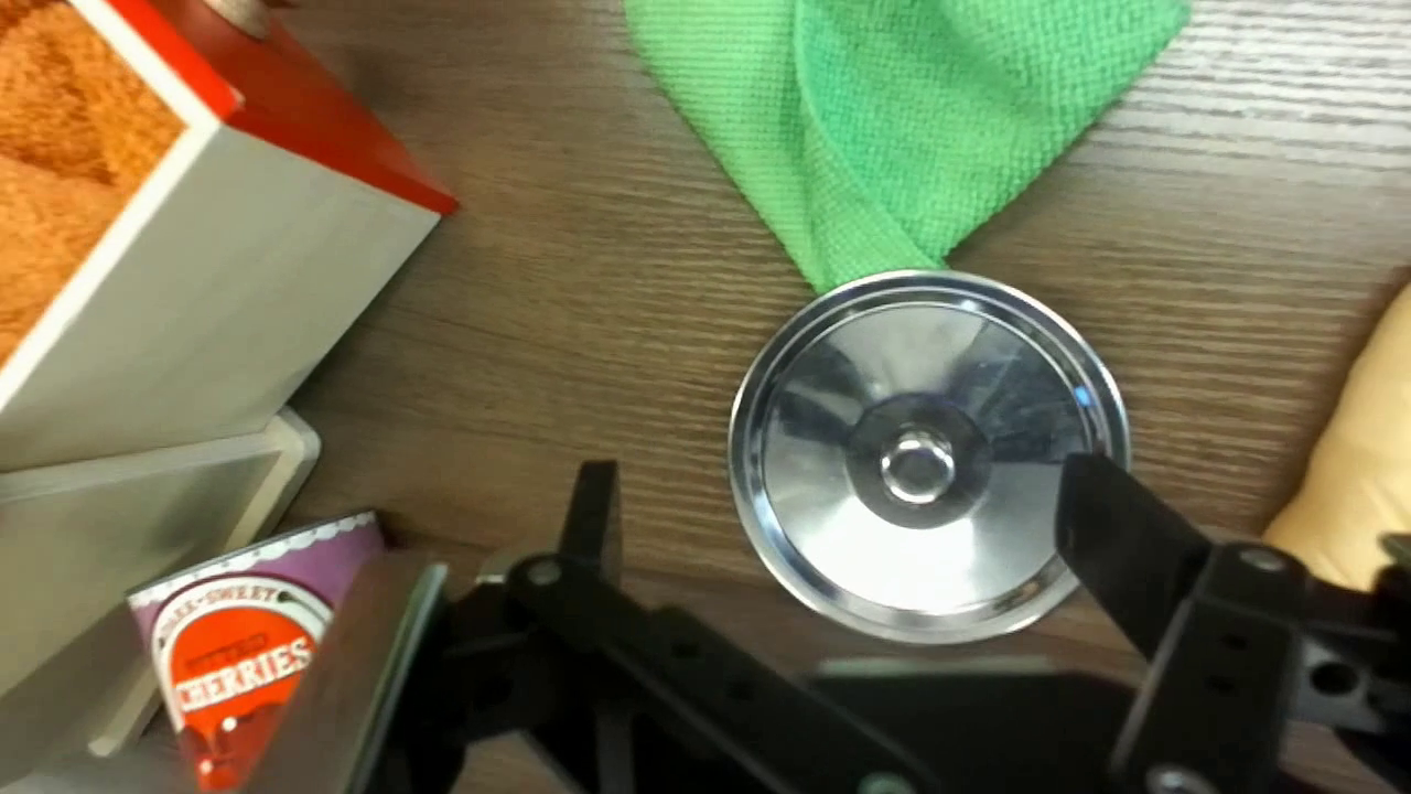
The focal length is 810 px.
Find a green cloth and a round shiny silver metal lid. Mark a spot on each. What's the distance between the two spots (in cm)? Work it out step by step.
Green cloth: at (884, 111), depth ≈ 19.8 cm
Round shiny silver metal lid: at (928, 389), depth ≈ 20.1 cm
Difference across the image ≈ 6.9 cm
Depth difference = 20.1 - 19.8 = 0.3 cm
Straight-line distance = √(difference across the image² + depth difference²) = √(6.9² + 0.3²) = 6.9 cm
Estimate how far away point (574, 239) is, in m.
0.238
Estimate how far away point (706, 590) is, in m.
0.235
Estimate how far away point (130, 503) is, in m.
0.223
